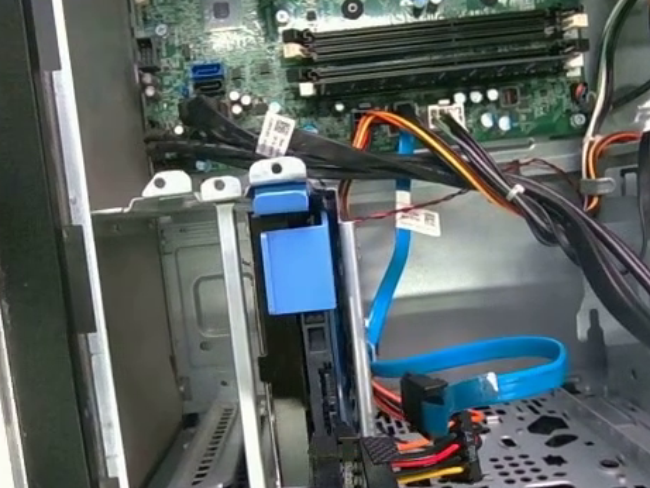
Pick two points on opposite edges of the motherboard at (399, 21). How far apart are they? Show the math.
True size: about 24.2 cm
Edges: (133, 21), (583, 21)
Apparent size = 583 - 133 = 450 px
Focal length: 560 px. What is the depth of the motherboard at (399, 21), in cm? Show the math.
Distance = focal length * true size / apparent size = 560 * 24.2 / 450 = 30.1 cm
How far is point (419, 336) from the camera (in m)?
0.339
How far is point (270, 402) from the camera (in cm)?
18.4
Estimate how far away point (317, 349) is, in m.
0.183
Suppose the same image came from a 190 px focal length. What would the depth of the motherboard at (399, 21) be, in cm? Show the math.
Distance = focal length * true size / apparent size = 190 * 24.2 / 450 = 10.2 cm
